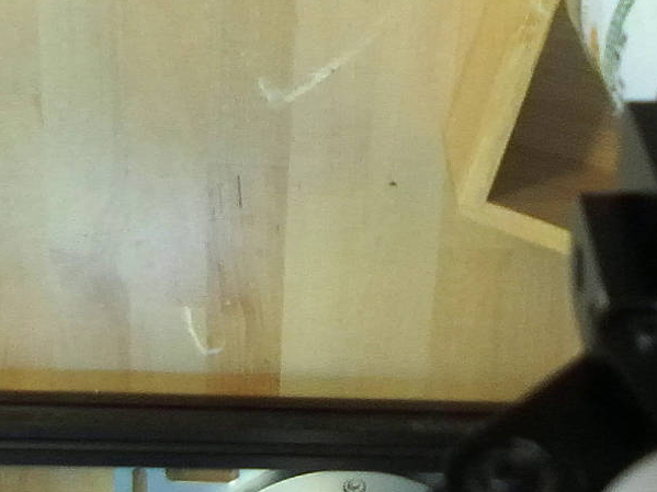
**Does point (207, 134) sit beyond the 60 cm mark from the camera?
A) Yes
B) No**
B) No

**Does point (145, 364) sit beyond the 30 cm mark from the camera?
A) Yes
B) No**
A) Yes

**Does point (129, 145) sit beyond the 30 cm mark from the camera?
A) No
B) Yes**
B) Yes

